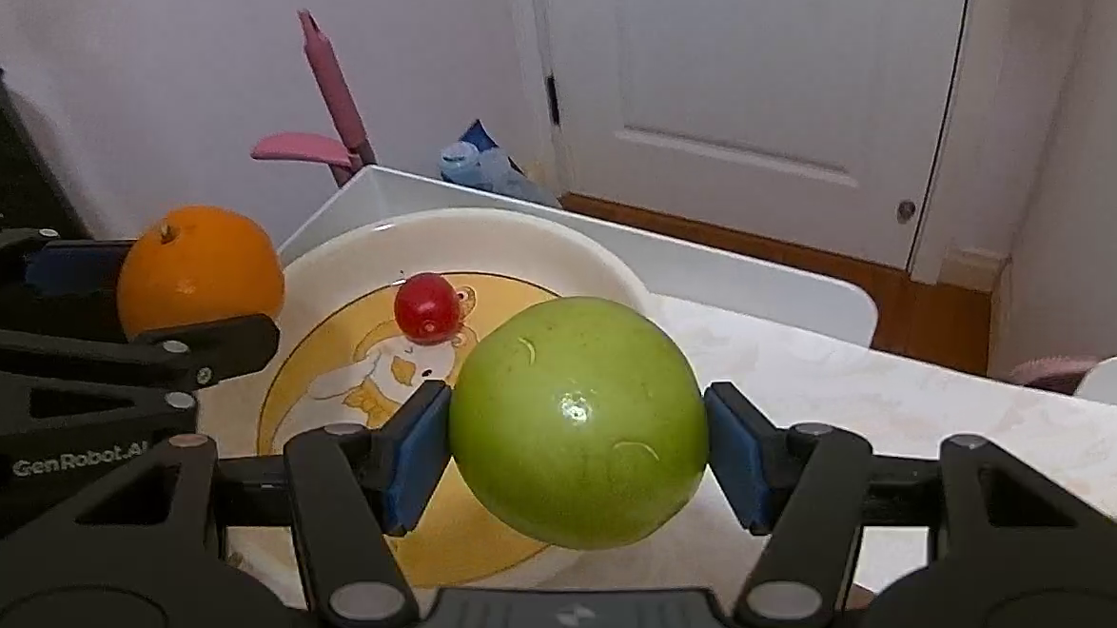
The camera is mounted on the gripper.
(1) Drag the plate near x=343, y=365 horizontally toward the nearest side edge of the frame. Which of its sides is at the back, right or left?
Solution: right
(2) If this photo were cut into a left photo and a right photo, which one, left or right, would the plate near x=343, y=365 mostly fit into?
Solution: left
